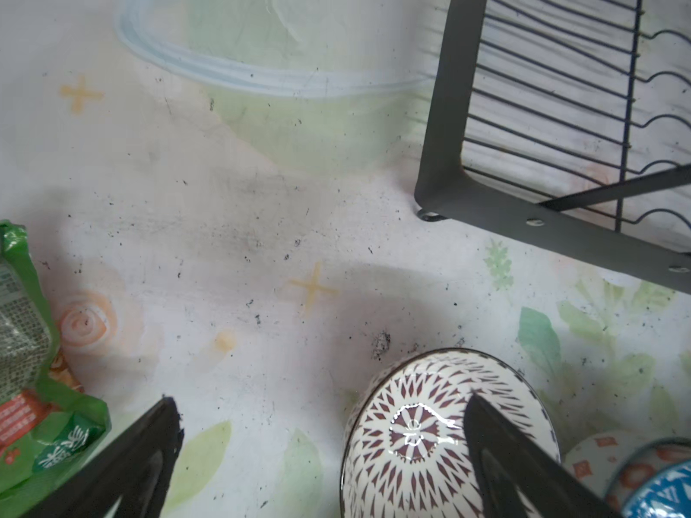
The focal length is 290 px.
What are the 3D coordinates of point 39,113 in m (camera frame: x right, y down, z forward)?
(-0.187, -0.083, 0.161)

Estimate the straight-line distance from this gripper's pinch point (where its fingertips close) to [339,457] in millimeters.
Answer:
120

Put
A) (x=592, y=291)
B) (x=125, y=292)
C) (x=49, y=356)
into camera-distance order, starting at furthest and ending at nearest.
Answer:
(x=592, y=291), (x=125, y=292), (x=49, y=356)

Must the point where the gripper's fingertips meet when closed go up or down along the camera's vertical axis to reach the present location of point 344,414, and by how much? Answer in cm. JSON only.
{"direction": "down", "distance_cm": 4.7}

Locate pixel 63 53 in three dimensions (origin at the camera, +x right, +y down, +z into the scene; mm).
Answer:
(-178, -121, 165)

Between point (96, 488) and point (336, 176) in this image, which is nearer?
point (96, 488)

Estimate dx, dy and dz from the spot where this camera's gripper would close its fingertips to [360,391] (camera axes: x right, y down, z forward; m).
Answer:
(0.018, 0.034, 0.102)

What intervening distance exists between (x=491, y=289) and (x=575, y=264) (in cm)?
7.6

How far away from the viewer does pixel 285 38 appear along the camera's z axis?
7.83 inches

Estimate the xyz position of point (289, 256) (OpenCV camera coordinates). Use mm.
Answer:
(-38, -2, 191)

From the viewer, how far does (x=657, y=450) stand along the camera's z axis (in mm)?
172

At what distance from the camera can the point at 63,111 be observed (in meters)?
0.164

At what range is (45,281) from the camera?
0.157m

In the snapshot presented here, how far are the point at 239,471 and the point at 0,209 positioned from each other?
0.203m

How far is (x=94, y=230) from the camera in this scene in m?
0.164

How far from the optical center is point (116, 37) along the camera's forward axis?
17.3cm

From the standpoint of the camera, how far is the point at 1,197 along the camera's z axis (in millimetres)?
154

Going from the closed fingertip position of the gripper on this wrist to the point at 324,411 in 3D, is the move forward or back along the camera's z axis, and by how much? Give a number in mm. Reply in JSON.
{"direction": "forward", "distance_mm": 96}

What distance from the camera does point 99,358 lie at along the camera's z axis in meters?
0.162

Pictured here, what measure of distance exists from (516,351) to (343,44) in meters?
0.245

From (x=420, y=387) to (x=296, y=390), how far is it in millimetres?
79

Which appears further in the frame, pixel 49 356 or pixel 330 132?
pixel 330 132

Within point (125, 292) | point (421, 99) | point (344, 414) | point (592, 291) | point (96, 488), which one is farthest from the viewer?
point (592, 291)

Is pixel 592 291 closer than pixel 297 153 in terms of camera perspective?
No

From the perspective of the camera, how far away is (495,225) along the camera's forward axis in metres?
0.196

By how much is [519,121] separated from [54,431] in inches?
13.29

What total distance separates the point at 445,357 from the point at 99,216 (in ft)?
0.709
